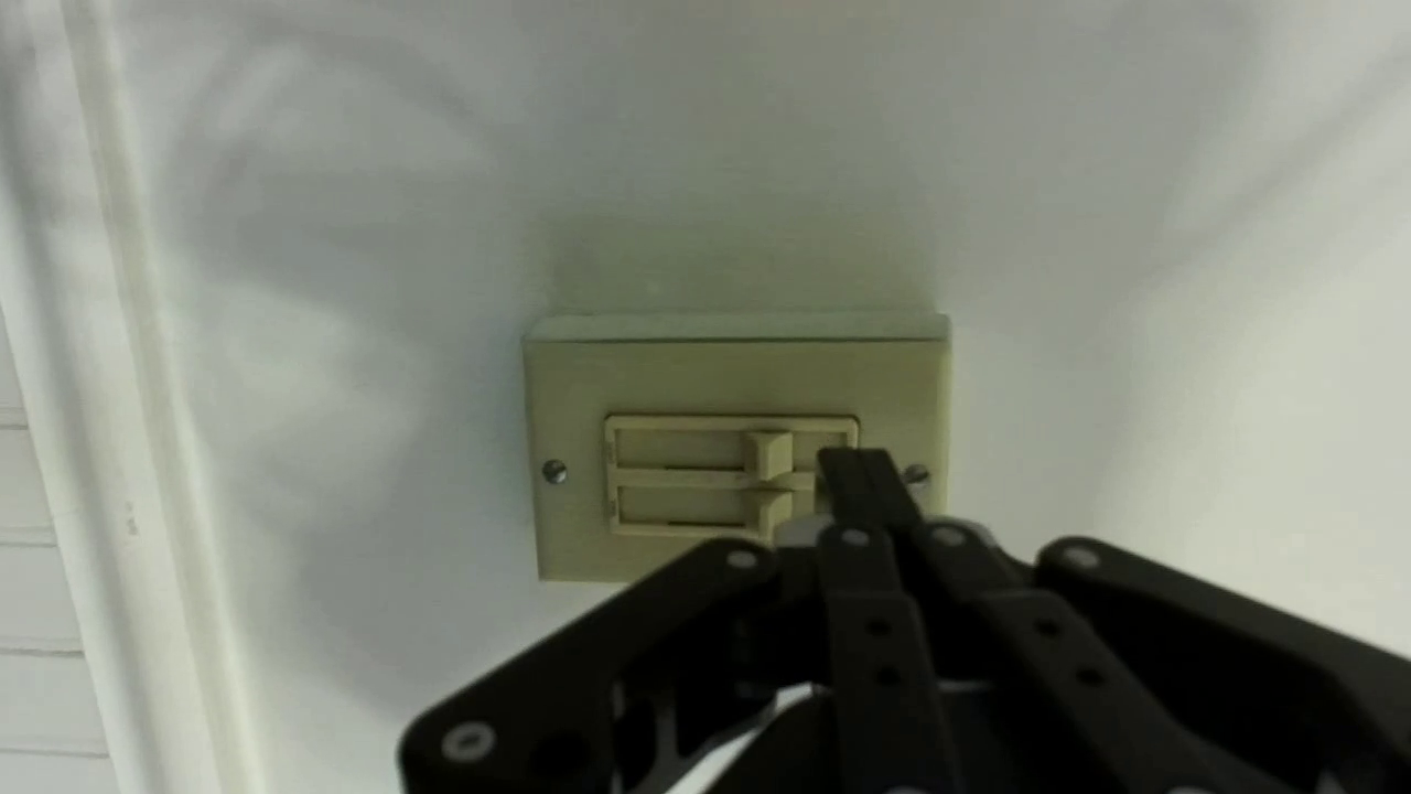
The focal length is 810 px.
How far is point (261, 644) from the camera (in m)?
0.300
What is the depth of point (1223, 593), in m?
0.112
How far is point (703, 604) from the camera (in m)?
0.108
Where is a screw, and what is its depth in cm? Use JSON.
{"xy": [556, 470], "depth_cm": 22.0}
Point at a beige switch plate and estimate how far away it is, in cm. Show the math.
Pixel: (742, 373)
Edges: (530, 449), (946, 443)
Size in pixels = √((946 - 530)² + (449 - 443)²) = 416 px
Actual size ≈ 11.0 cm
Distance from the camera = focal length × actual size / size in pixels = 810 × 11.0 / 416 = 21.4 cm
